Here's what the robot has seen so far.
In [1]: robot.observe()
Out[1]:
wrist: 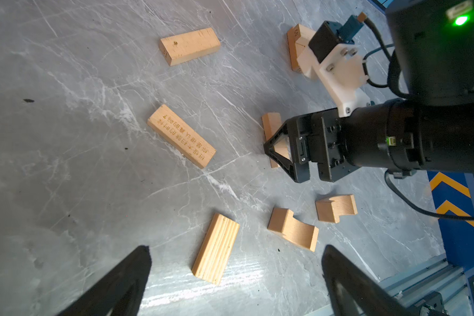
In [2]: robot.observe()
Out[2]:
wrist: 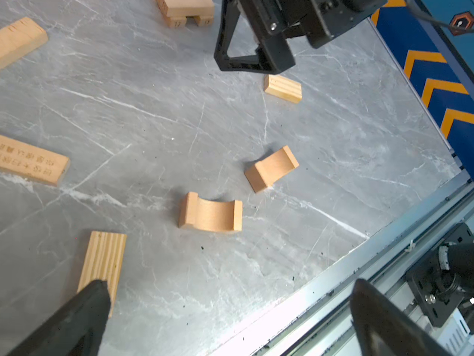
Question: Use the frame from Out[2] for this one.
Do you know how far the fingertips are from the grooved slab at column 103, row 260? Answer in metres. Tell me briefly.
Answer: The grooved slab at column 103, row 260 is 0.163 m away.

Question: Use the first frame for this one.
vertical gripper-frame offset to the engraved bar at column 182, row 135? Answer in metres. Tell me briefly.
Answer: 0.016 m up relative to the gripper axis.

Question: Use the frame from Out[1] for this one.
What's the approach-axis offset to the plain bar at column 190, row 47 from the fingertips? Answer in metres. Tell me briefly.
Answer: 0.190 m ahead.

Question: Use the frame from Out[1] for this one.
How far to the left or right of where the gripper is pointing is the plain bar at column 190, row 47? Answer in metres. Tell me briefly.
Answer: It's 0.054 m left.

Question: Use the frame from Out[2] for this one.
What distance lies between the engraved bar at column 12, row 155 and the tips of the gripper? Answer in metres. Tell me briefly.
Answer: Roughly 0.226 m.

